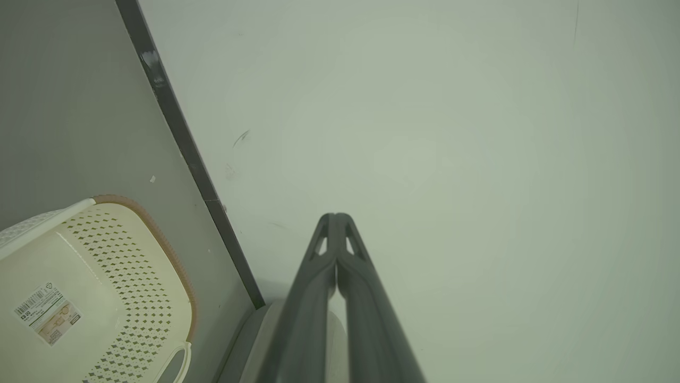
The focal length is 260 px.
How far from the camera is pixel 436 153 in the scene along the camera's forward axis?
21.51 inches

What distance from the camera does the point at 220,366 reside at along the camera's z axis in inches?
27.87

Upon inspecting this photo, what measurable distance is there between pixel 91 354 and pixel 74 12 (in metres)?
0.564

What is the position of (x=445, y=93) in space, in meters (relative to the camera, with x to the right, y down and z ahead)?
(0.199, -0.175, 0.484)

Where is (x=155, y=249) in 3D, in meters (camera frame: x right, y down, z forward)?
(-0.284, 0.097, 0.397)

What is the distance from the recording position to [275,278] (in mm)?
836

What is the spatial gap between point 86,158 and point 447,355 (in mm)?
1144

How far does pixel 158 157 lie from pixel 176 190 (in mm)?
89

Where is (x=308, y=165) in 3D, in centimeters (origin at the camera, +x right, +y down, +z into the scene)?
(-7.2, -4.9, 61.2)

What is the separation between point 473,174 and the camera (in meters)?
0.555

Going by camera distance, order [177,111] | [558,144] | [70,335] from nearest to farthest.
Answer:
1. [70,335]
2. [558,144]
3. [177,111]

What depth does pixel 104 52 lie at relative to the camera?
17.95 inches

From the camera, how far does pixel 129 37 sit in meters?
0.507

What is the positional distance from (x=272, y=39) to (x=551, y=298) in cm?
94.6

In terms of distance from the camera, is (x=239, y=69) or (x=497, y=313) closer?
(x=239, y=69)

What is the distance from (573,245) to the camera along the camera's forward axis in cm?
59.7

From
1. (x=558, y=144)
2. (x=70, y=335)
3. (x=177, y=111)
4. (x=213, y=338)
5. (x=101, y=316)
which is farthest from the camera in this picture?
(x=213, y=338)

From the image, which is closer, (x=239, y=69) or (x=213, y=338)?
(x=239, y=69)

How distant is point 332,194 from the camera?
0.643 metres

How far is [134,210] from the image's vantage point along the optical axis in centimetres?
35.3

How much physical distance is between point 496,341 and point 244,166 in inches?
37.20

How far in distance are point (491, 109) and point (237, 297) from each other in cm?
85.9

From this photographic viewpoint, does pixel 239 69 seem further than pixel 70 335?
Yes
